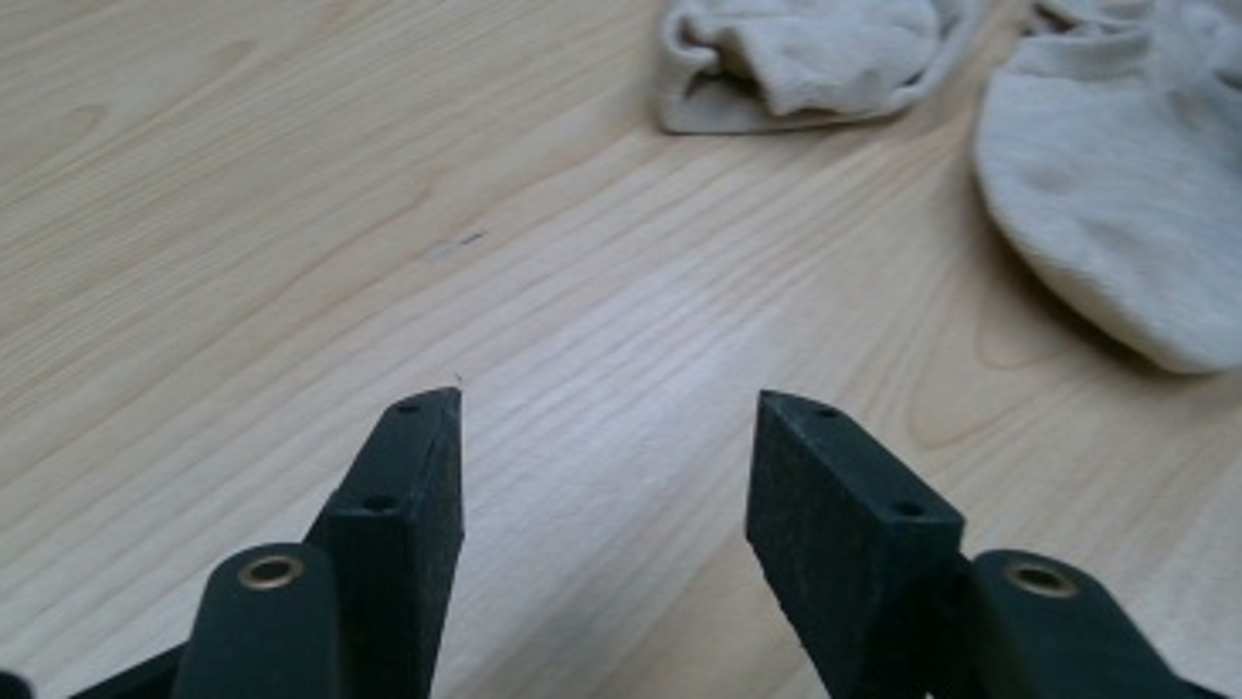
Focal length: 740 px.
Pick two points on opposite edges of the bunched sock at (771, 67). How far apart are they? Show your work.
Actual size ~ 8.6 cm
Endpoints: (660, 67), (951, 67)
Apparent size = 951 - 660 = 291 px
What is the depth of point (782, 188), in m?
0.195
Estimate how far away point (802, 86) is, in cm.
19.3
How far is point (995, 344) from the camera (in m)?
0.167
